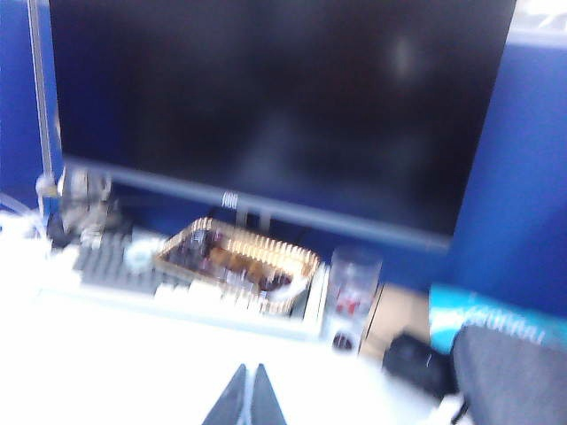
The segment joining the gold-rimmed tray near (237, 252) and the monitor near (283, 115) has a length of 25.0 centimeters.
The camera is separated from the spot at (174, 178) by 61.4 centimeters.
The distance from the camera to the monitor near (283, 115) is 52.7 centimeters.
